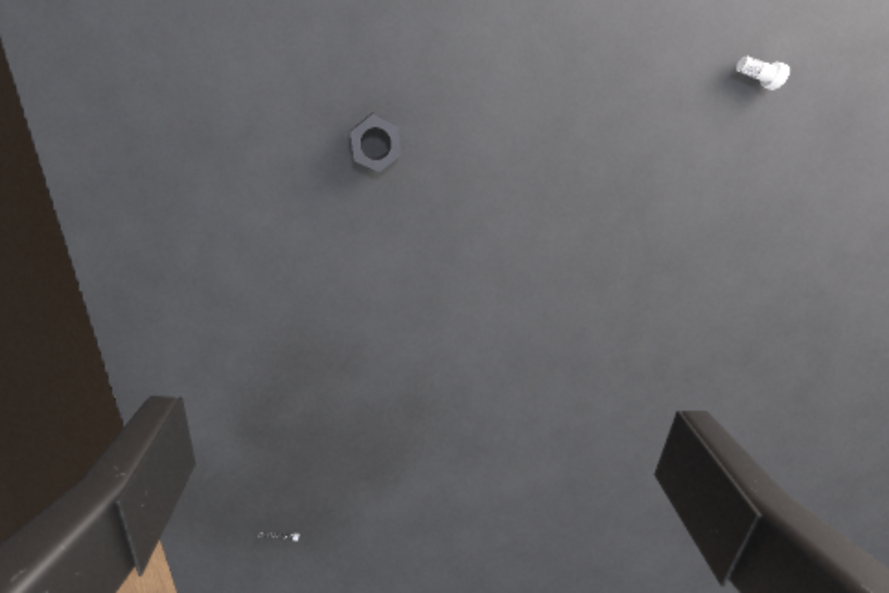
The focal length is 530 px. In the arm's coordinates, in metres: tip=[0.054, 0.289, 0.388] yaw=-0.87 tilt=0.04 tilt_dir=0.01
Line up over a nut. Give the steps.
Nut: at (363, 153)
Spot straight below the gripper: (395, 182)
Offset right in the image ~ -0.023 m
Offset up in the image ~ 0.021 m
Image right, in the arm's axes = (cos(yaw), sin(yaw)) = (cos(-0.87), sin(-0.87)) = (0.645, -0.764)
Image up, in the arm's axes = (-sin(yaw), cos(yaw)) = (0.764, 0.645)
Move = offset right * image right + offset up * image up = -0.023 * (0.645, -0.764) + 0.021 * (0.764, 0.645) = (0.001, 0.031) m
New position = tip + move = (0.054, 0.289) + (0.001, 0.031) = (0.055, 0.320) m
Distance to move = sqrt(0.001**2 + 0.031**2) = 0.031 m
Lined up to begin with (within 0.02 m)? 0.031 >= 0.02, so no
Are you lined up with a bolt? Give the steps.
Bolt: at (764, 72)
Spot straight below the gripper: (395, 182)
Offset right in the image ~ 0.242 m
Offset up in the image ~ 0.080 m
Image right, in the arm's axes = (cos(yaw), sin(yaw)) = (cos(-0.87), sin(-0.87)) = (0.645, -0.764)
Image up, in the arm's axes = (-sin(yaw), cos(yaw)) = (0.764, 0.645)
Move = offset right * image right + offset up * image up = 0.242 * (0.645, -0.764) + 0.080 * (0.764, 0.645) = (0.217, -0.133) m
New position = tip + move = (0.054, 0.289) + (0.217, -0.133) = (0.271, 0.156) m
Distance to move = sqrt(0.217**2 + (-0.133)**2) = 0.255 m
Lined up (within 0.02 m)? 0.255 >= 0.02, so no
